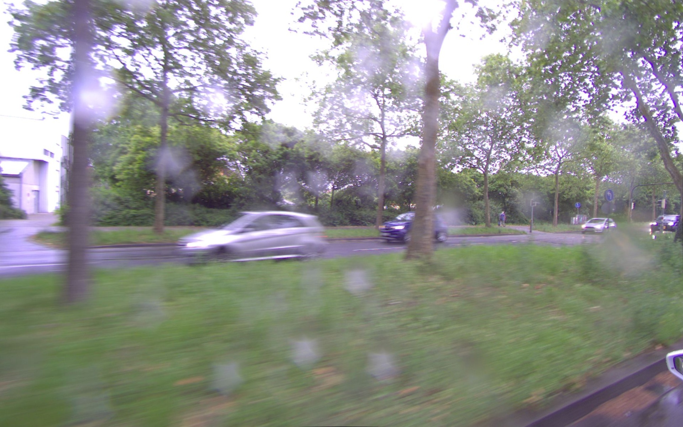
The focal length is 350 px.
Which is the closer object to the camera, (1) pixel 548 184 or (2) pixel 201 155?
(2) pixel 201 155

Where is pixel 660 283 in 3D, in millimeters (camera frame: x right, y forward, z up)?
(5467, 5963, -1158)

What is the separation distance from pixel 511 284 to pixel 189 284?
17.9 ft

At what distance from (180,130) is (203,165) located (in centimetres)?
499

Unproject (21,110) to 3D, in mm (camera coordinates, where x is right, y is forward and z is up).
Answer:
(-13533, 14977, 4173)

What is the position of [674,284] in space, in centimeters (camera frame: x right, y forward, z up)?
(561, 586, -115)

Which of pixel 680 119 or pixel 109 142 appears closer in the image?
pixel 680 119

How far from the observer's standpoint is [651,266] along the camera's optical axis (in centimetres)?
762

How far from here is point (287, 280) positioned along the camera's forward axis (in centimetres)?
690

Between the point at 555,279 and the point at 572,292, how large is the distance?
1.01 m

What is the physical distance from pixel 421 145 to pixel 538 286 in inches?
129

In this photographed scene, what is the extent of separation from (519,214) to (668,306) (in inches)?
1662

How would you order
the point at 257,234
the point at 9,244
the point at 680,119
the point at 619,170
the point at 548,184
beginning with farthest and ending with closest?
the point at 619,170 > the point at 548,184 > the point at 680,119 > the point at 9,244 > the point at 257,234

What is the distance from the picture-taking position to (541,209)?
48502 millimetres

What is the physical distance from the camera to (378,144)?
25.8m

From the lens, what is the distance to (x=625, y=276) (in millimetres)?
5666

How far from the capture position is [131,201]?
2250 cm

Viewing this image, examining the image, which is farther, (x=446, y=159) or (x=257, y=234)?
(x=446, y=159)

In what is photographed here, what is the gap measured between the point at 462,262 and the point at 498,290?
3232 millimetres

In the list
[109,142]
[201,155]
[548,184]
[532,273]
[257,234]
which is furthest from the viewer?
[548,184]

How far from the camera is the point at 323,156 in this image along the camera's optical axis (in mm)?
25941

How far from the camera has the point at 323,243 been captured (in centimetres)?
1151

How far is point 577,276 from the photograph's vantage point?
626cm
